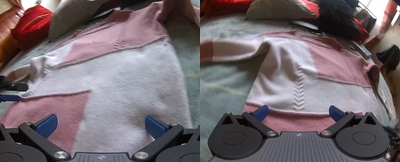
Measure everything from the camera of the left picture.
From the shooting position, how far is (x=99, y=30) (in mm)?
454

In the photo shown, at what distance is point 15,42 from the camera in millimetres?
1327

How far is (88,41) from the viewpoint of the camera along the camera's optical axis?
406 mm

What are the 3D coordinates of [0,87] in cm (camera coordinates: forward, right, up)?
(21.8, -19.9, -1.2)

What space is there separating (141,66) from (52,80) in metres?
0.223

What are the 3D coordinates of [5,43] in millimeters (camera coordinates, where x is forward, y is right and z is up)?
(1216, -1065, 433)

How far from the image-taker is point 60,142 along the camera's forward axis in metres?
0.182

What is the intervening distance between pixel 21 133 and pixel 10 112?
32.4 cm

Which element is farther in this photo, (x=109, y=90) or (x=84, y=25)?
(x=84, y=25)

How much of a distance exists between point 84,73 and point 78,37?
0.282 meters

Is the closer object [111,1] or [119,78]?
[119,78]

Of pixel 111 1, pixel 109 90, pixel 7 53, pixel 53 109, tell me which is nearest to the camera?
pixel 109 90

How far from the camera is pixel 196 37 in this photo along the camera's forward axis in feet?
0.677

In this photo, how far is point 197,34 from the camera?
0.693ft

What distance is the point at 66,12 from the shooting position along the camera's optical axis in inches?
28.72

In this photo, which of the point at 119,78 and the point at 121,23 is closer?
the point at 119,78

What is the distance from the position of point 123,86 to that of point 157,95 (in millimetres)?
57

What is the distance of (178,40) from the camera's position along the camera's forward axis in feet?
0.734

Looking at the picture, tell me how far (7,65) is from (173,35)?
1.389 meters

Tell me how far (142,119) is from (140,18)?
0.293 meters

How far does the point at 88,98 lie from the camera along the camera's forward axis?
22.0 cm

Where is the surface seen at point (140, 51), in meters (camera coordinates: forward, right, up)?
(0.246, 0.076, 0.057)

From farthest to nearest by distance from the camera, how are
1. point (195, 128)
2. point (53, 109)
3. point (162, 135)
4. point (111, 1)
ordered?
point (111, 1), point (53, 109), point (195, 128), point (162, 135)
